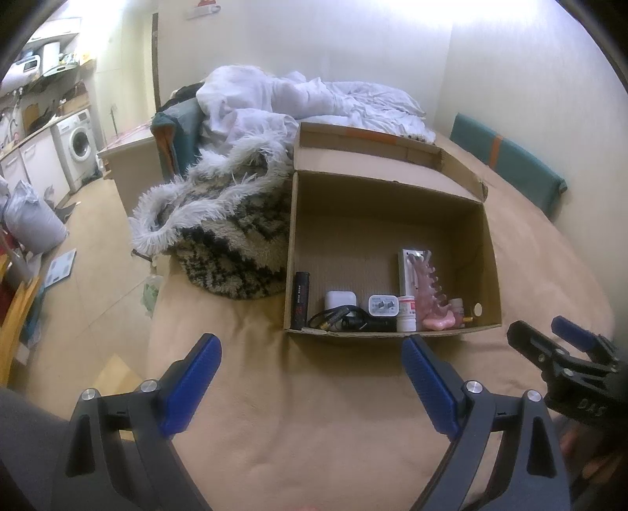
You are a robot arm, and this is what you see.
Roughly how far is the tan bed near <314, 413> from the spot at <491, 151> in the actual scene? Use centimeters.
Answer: roughly 149cm
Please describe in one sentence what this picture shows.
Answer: A wide-angle view shows an open cardboard box holding several small items on a tan-covered surface, with rumpled bedding behind it, black and blue gripper jaws in the foreground, and a room with a washing machine to the left.
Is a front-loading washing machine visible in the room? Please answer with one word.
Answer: Yes
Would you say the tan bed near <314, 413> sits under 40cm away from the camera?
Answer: yes
